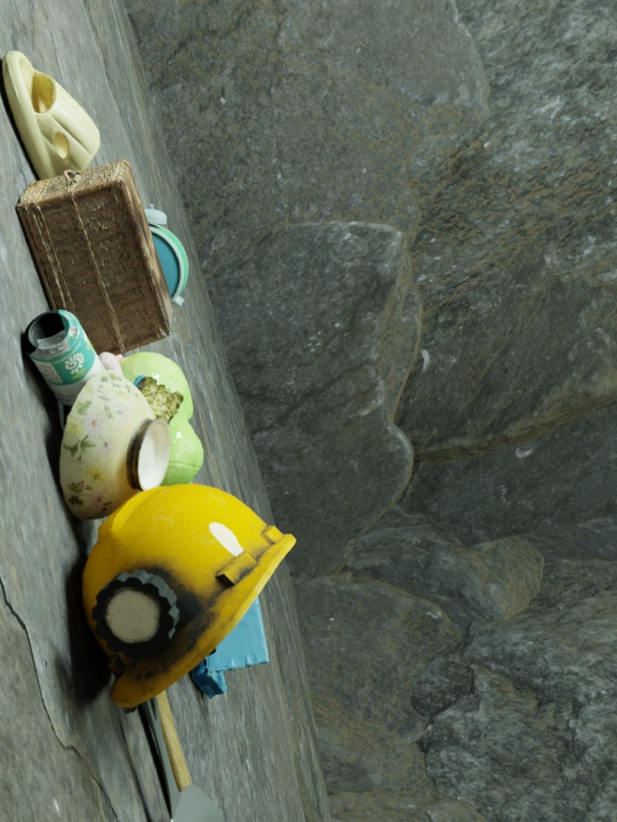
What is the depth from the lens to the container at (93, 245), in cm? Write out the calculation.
Edges: (68, 172), (124, 353)
Real span parallel to the image plane: about 20.3 cm
Span in pixels = sqrt((124 - 68)^2 + (353 - 172)^2) = 189 px
Focal length: about 1050 px
Depth = focal length * real span / span in pixels = 1050 * 20.3 / 189 = 112.8 cm
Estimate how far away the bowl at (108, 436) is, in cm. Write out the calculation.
Edges: (107, 369), (107, 516)
Real span parallel to the image plane: about 13.9 cm
Span in pixels = 516 - 369 = 147 px
Depth = focal length * real span / span in pixels = 1050 * 13.9 / 147 = 99.3 cm
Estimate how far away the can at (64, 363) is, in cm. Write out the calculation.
Edges: (33, 319), (76, 397)
Real span parallel to the image plane: about 8.4 cm
Span in pixels = sqrt((76 - 33)^2 + (397 - 319)^2) = 89 px
Depth = focal length * real span / span in pixels = 1050 * 8.4 / 89 = 99.1 cm
